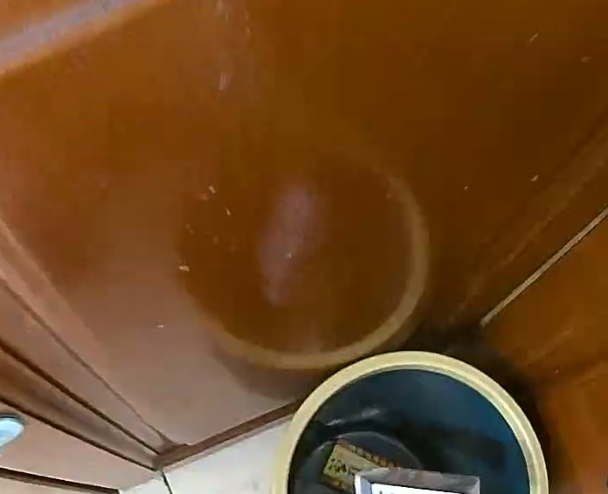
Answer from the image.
Operator: please estimate depth for the spot at (525, 320)
Roughly is fine.
Robot: 438 mm.
Operator: Roughly how far is the spot at (499, 373) from the spot at (452, 205) in the actual scene? Roughly is fine.
Robot: 335 mm.
Operator: Check whether the distance from the camera to the spot at (10, 149) is below 40 mm.
Robot: No.
Operator: quick check: the spot at (452, 205) or the spot at (499, 373) closer to cam?
Robot: The spot at (452, 205).
Operator: what depth is the spot at (219, 317) at
Roughly is fine.
Robot: 239 mm.
Operator: In this picture, how far from the camera is the spot at (143, 257)? Roughly is fine.
Robot: 167 mm.
